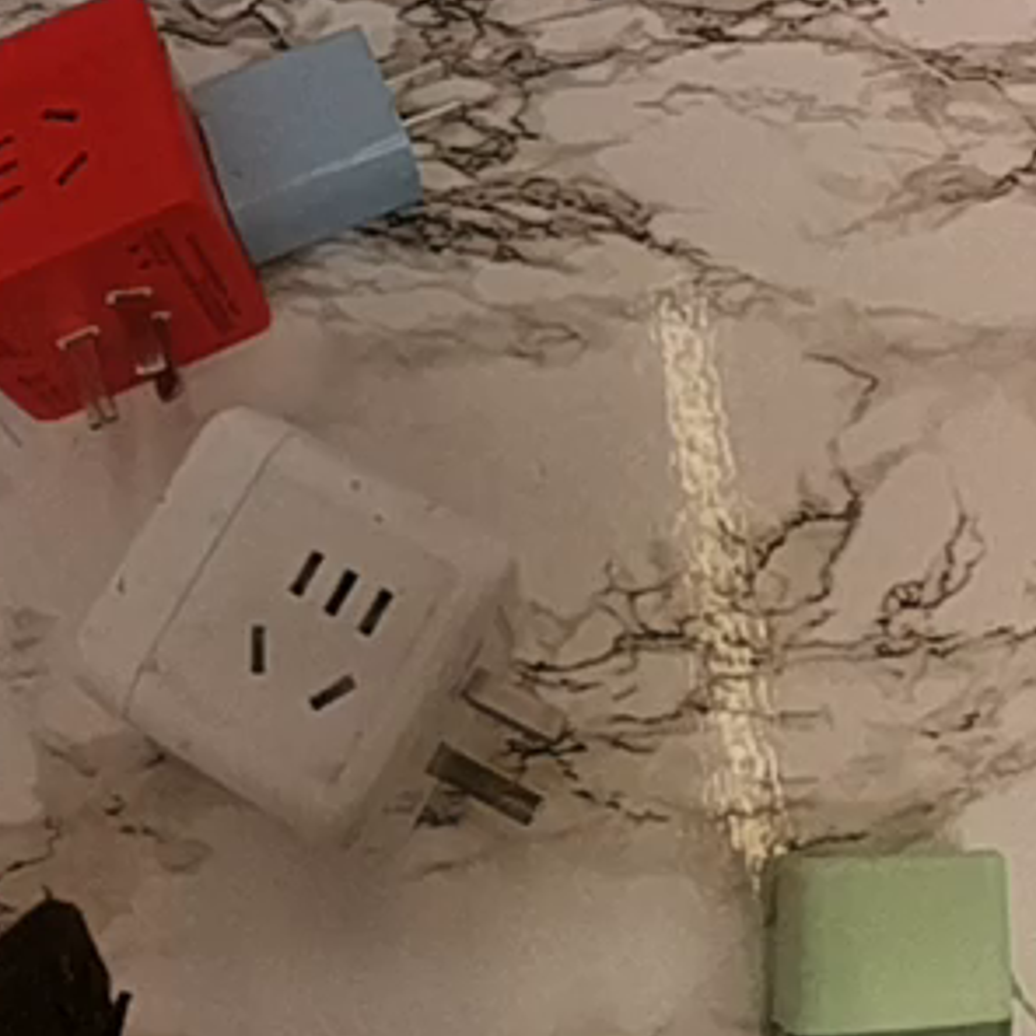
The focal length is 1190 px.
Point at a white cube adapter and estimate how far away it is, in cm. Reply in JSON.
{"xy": [288, 621], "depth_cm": 17.7}
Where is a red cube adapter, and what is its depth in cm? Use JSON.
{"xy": [78, 201], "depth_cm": 20.3}
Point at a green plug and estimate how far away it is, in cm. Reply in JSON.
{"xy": [887, 981], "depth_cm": 18.1}
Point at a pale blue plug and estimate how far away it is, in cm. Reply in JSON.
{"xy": [302, 138], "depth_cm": 24.6}
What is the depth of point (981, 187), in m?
0.27
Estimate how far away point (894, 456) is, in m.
0.25
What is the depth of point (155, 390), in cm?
25.2
